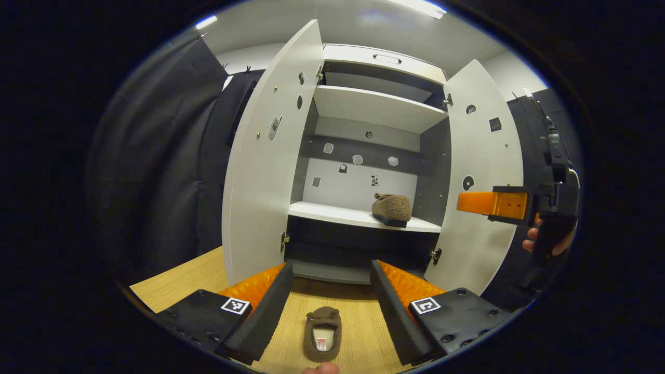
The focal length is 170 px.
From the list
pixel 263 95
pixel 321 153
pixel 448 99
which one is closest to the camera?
pixel 263 95

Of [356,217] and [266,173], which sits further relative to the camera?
[356,217]

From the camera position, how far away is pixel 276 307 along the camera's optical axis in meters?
0.086

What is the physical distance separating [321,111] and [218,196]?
34.96 inches

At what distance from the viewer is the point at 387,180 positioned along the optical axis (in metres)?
0.772

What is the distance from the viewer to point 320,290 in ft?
1.514

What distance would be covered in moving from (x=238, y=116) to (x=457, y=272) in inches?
53.69

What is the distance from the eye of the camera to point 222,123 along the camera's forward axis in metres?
0.851

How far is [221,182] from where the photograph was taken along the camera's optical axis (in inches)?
36.74

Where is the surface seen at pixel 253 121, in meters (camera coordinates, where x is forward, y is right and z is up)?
(0.200, -0.110, 0.109)

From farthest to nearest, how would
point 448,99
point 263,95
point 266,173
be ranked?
point 448,99, point 266,173, point 263,95

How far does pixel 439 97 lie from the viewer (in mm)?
483

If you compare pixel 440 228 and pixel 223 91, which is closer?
pixel 440 228

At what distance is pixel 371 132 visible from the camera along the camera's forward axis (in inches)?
29.44

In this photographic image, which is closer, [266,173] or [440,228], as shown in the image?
[266,173]

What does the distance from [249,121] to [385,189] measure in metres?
0.705

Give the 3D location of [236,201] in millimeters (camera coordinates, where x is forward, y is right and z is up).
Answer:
(200, -129, -20)

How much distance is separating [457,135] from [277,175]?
538 mm

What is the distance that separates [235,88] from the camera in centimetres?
85.0

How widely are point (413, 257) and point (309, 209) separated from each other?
466 mm

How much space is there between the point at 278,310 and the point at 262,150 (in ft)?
0.833

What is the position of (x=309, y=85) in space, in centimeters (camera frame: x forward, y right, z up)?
(40.8, -6.2, 35.4)

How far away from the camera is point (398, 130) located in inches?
29.09
